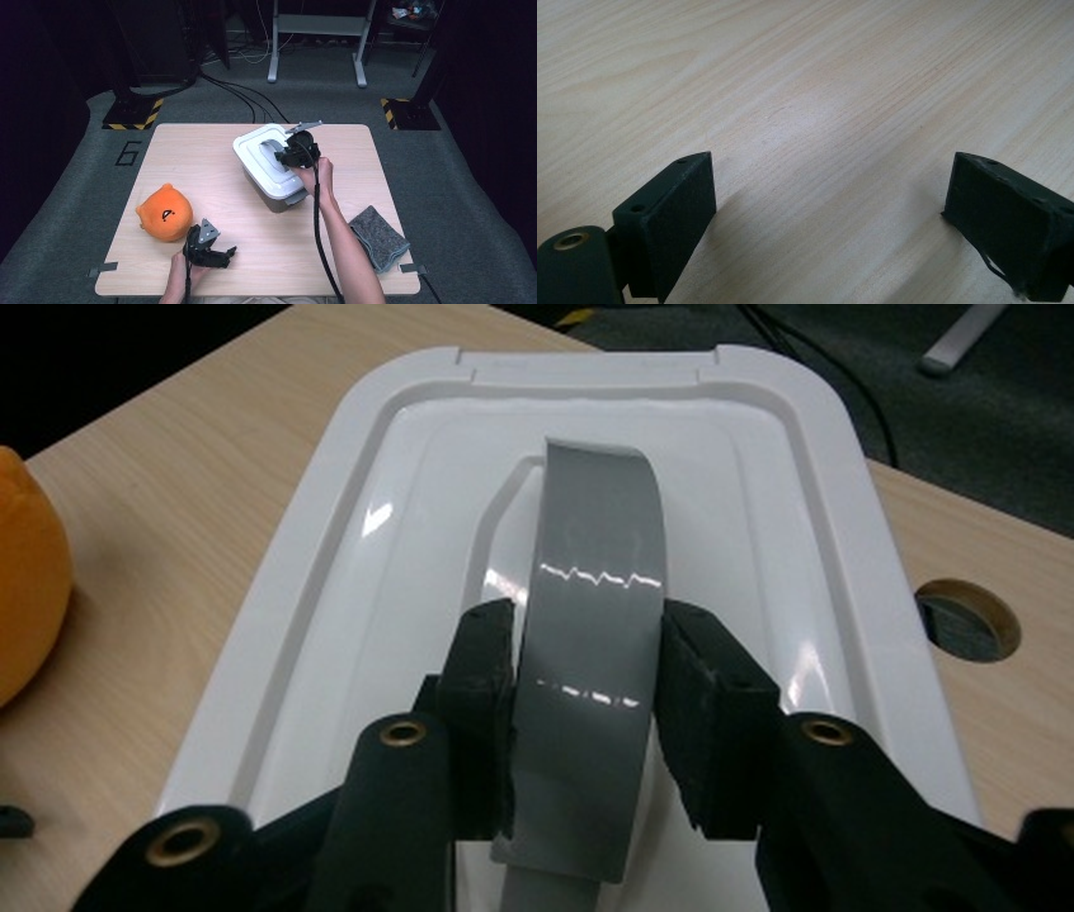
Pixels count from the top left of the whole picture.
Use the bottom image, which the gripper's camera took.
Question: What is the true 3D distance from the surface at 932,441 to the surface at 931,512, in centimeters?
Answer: about 117.4 centimeters

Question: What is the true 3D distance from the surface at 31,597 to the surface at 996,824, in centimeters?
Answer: about 45.1 centimeters

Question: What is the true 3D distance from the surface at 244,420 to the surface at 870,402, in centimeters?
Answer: about 140.7 centimeters

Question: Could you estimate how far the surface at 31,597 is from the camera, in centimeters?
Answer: about 26.8 centimeters

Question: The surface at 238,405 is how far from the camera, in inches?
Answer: about 16.1 inches

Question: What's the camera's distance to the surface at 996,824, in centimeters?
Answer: about 22.7 centimeters

